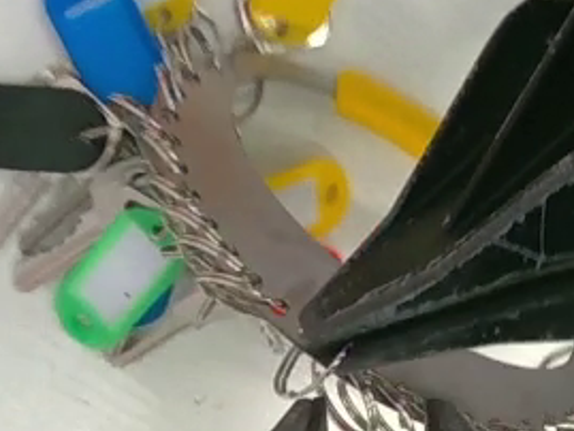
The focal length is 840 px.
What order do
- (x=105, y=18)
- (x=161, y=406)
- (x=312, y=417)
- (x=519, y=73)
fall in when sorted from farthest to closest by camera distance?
(x=161, y=406) → (x=105, y=18) → (x=519, y=73) → (x=312, y=417)

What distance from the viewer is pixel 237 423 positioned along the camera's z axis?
0.246 meters

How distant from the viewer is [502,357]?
215 millimetres

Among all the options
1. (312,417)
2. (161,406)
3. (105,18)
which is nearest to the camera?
(312,417)

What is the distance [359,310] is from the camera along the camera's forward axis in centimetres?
14.5

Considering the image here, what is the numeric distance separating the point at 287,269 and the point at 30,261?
85 millimetres

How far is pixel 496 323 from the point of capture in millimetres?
131

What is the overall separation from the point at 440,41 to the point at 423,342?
0.122 meters

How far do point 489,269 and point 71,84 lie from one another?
142 millimetres

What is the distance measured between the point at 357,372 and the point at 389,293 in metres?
0.027

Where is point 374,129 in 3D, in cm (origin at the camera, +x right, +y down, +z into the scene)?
(2.5, -2.4, 23.7)

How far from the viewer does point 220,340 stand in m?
0.243

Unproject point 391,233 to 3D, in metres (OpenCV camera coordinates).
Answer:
(0.020, 0.004, 0.161)

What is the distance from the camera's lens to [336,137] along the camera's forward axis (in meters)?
0.240

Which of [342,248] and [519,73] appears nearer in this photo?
[519,73]

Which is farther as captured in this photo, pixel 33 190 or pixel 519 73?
pixel 33 190

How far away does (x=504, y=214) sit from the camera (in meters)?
0.119

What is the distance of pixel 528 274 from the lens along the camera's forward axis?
0.403 ft

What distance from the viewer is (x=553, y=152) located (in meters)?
0.133

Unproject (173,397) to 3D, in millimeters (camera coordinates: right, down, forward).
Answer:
(-33, 53, 243)

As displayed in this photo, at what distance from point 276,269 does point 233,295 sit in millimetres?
11

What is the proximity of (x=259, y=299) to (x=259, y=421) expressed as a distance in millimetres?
77
